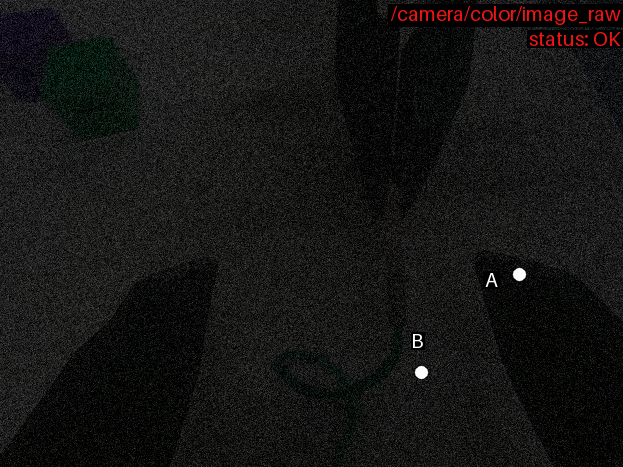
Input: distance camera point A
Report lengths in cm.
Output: Approx. 8.0 centimeters
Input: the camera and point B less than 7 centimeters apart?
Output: No
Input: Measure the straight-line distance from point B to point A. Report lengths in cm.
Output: Approx. 4.6 centimeters
